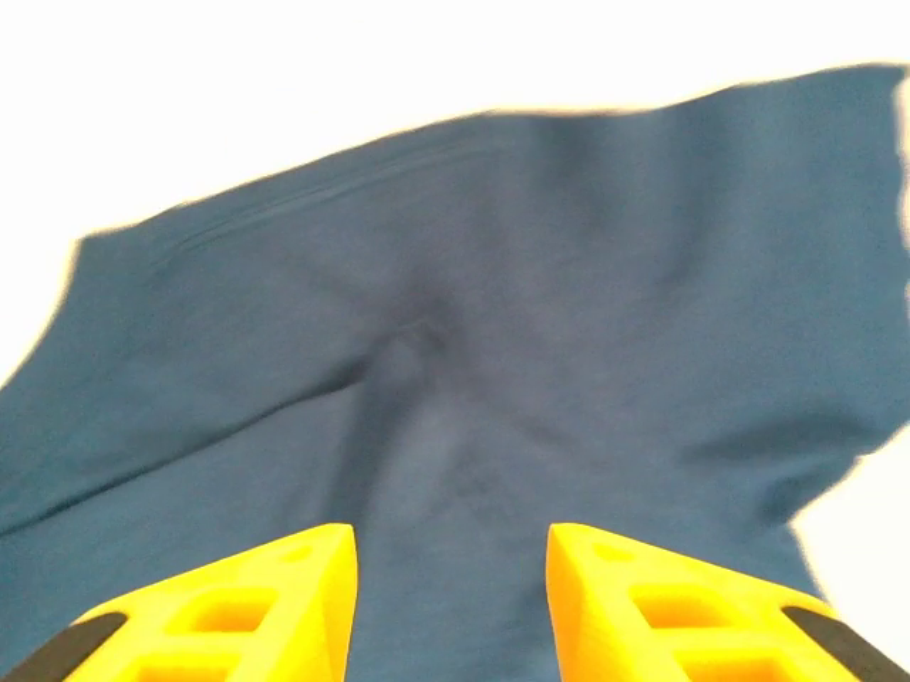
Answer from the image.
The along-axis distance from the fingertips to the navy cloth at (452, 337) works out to 122 mm.
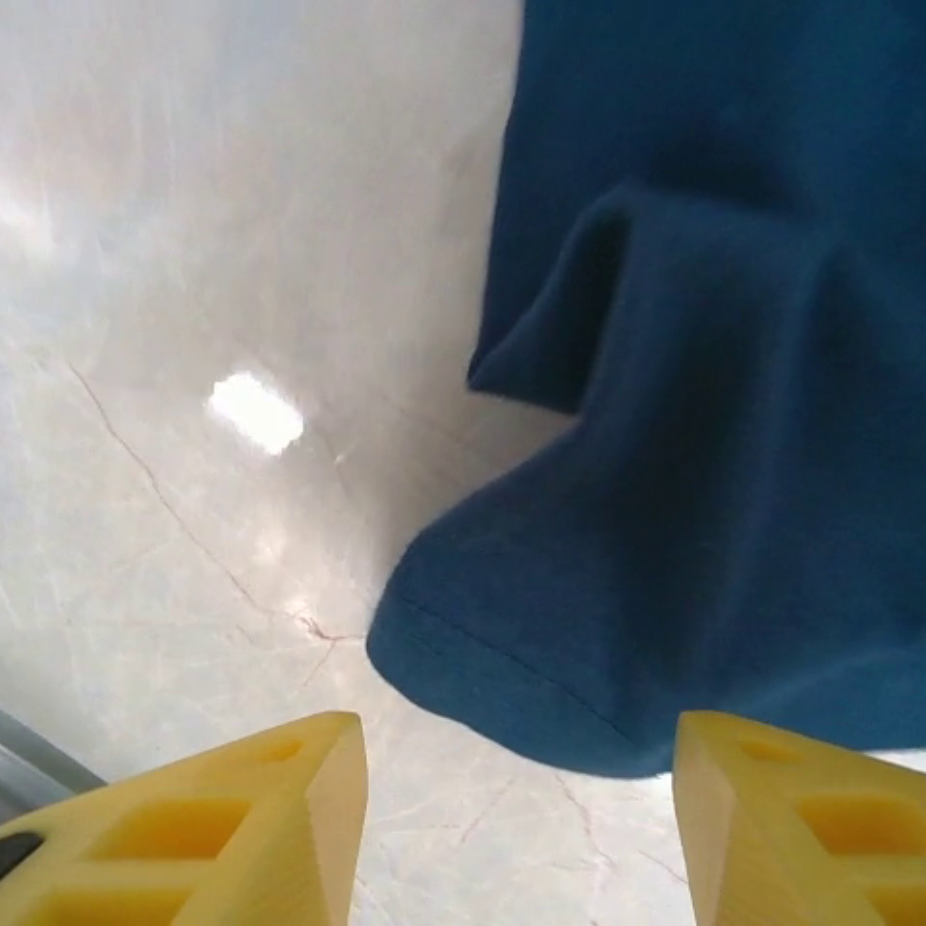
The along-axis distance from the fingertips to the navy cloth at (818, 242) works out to 37 mm.
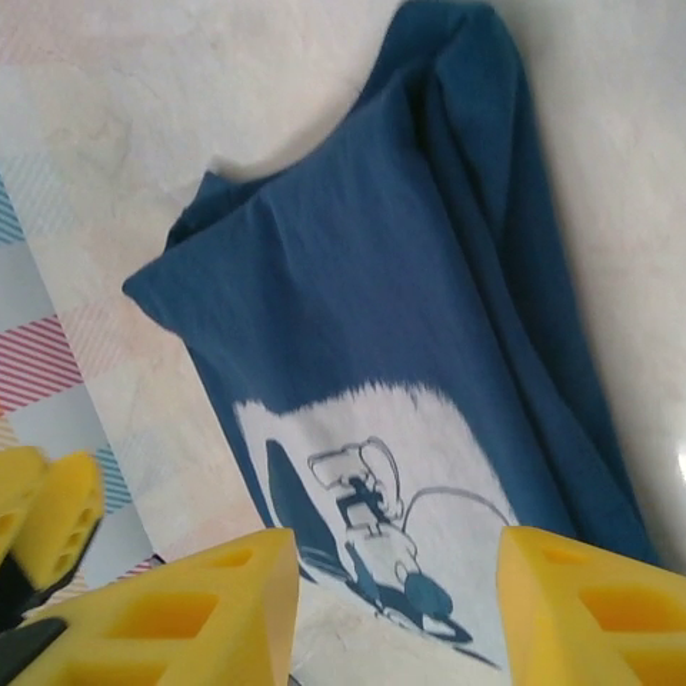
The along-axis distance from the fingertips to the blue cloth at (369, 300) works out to 103 mm.
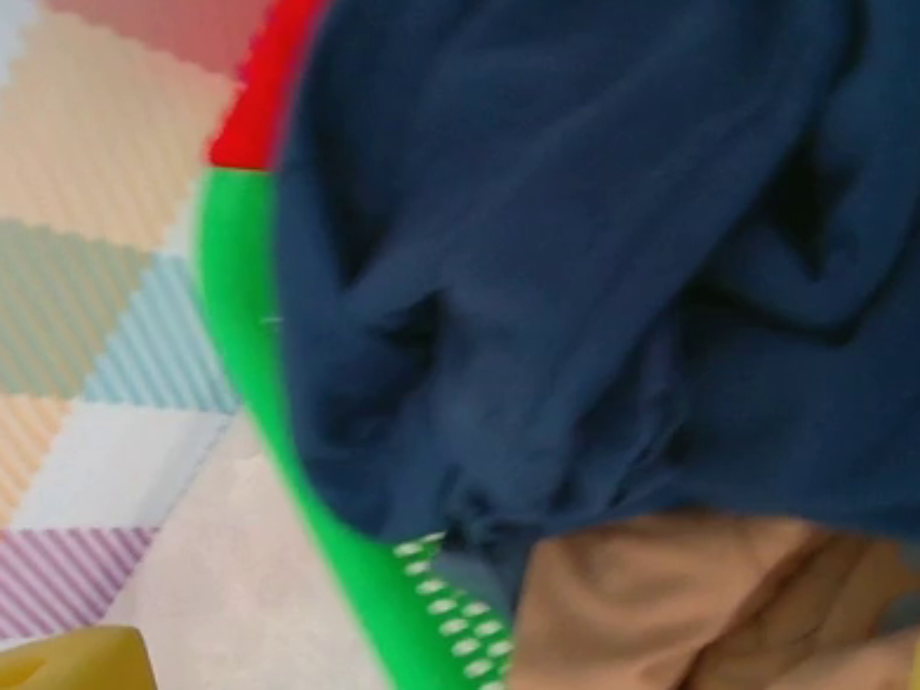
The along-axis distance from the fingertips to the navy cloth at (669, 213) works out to 79 mm.
